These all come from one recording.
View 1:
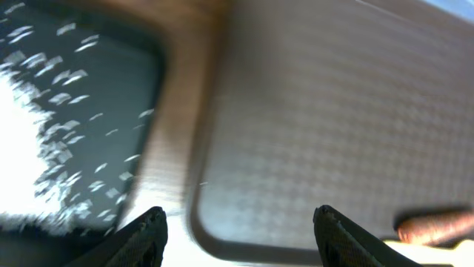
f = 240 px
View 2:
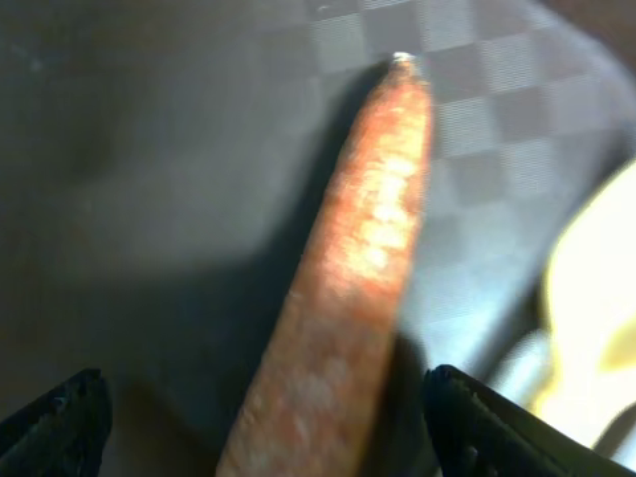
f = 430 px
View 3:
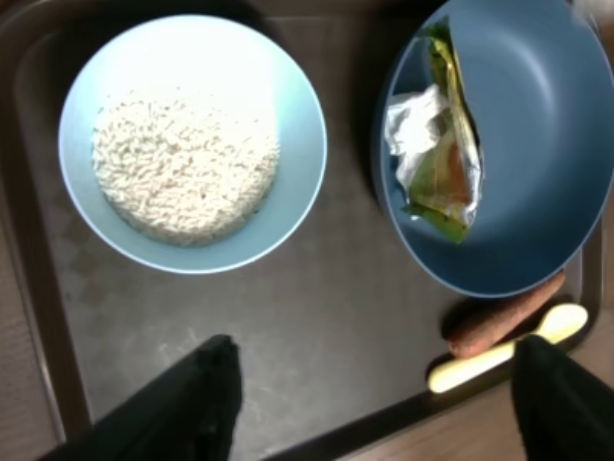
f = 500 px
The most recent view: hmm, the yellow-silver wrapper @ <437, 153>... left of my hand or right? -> Right
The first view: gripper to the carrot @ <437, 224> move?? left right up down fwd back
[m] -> Right by 0.225 meters / down by 0.138 meters / forward by 0.127 meters
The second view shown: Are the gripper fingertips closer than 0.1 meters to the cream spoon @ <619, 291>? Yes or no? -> Yes
